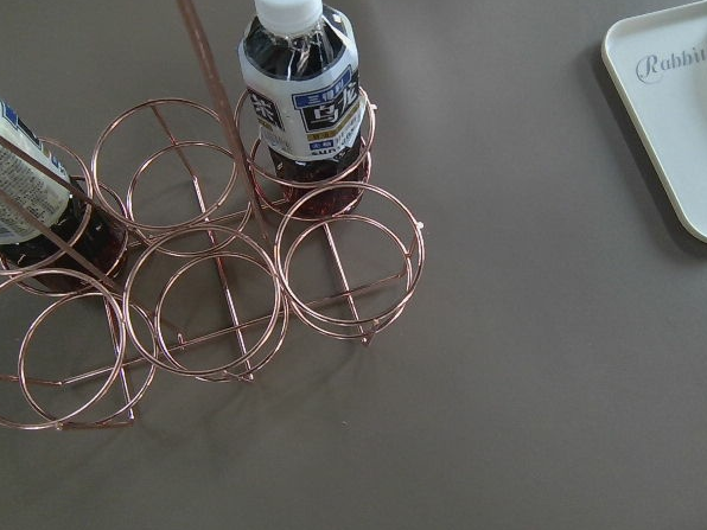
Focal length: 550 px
(1) How far back from the lens is point [306, 500]? In centimetres, please. Leave out the unit.
Solution: 38.8
(2) Does point [674, 84] lie beyond 86 centimetres of the camera?
Solution: no
(3) Estimate the distance between the camera and point [424, 148]. In centimetres, please. Leave out the unit.
Solution: 46.3
(4) I'm wondering how far point [306, 500] is from point [424, 148]. In centimetres, please. Leave out the unit.
Solution: 28.9
(5) Estimate how far from the lens point [114, 266] is. In centimetres, please. Leave out the unit.
Solution: 40.0
(6) Depth estimate for point [133, 161], please. In centimetres, please. Leave out the unit.
Solution: 45.1
(7) Estimate the real-world distance between point [133, 161] and point [422, 430]. In centimetres, please. Leave out the unit.
Solution: 31.2
(8) Give me the range from the camera to point [129, 192]. In centimetres, please. Leave out the unit.
Solution: 41.1
